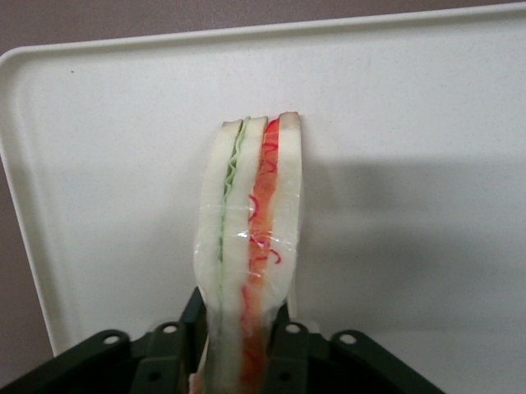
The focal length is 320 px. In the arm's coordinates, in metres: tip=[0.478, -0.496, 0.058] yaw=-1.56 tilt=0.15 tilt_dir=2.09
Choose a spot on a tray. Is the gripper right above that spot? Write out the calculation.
Tray: pixel (412, 122)
Going straight down, the gripper lands at: (241, 303)
Offset right in the picture: about 0.091 m
Offset up in the picture: about 0.090 m
Picture right, in the arm's axes = (cos(yaw), sin(yaw)) = (cos(-1.56), sin(-1.56)) = (0.011, -1.000)
Picture up, in the arm's axes = (-sin(yaw), cos(yaw)) = (1.000, 0.011)
Move = offset right * picture right + offset up * picture up = 0.091 * (0.011, -1.000) + 0.090 * (1.000, 0.011) = (0.091, -0.090) m
Goal = tip + move = (0.478, -0.496) + (0.091, -0.090) = (0.569, -0.586) m
Distance to move = sqrt(0.091^2 + (-0.090)^2) = 0.128 m
Lined up (within 0.02 m)? 0.128 >= 0.02, so no
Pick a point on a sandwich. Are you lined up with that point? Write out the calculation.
Sandwich: pixel (251, 239)
Going straight down, the gripper lands at: (241, 303)
Offset right in the picture: about 0.009 m
Offset up in the picture: about 0.043 m
Picture right, in the arm's axes = (cos(yaw), sin(yaw)) = (cos(-1.56), sin(-1.56)) = (0.011, -1.000)
Picture up, in the arm's axes = (-sin(yaw), cos(yaw)) = (1.000, 0.011)
Move = offset right * picture right + offset up * picture up = 0.009 * (0.011, -1.000) + 0.043 * (1.000, 0.011) = (0.043, -0.009) m
Goal = tip + move = (0.478, -0.496) + (0.043, -0.009) = (0.521, -0.505) m
Distance to move = sqrt(0.043^2 + (-0.009)^2) = 0.044 m
Lined up (within 0.02 m)? 0.044 >= 0.02, so no
